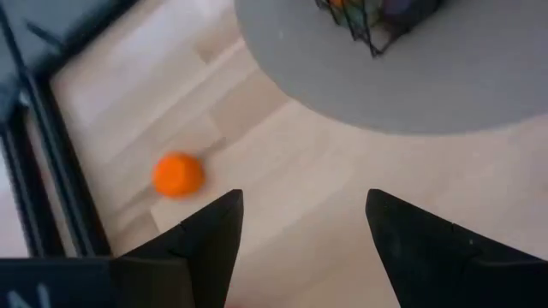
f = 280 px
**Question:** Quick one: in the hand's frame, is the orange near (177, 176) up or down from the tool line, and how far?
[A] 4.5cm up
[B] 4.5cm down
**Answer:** B

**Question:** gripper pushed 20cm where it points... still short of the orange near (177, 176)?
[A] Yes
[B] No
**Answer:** B

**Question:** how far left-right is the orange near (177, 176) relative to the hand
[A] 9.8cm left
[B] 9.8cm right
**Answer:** A

